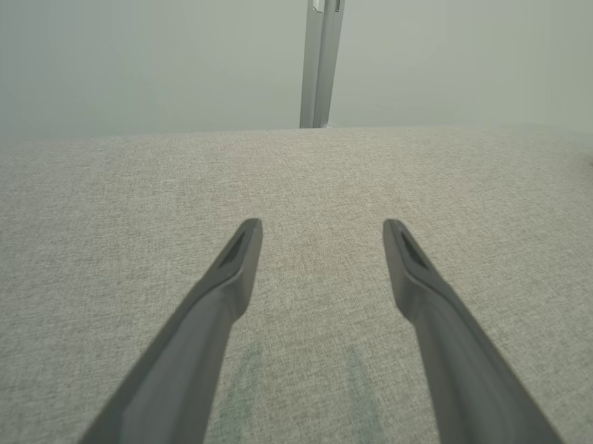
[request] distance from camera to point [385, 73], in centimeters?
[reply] 63.9 centimeters
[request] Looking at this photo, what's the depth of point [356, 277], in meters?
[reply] 0.174 meters
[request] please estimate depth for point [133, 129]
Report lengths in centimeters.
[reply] 57.4 centimeters
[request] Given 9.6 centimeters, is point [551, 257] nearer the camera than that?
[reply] no
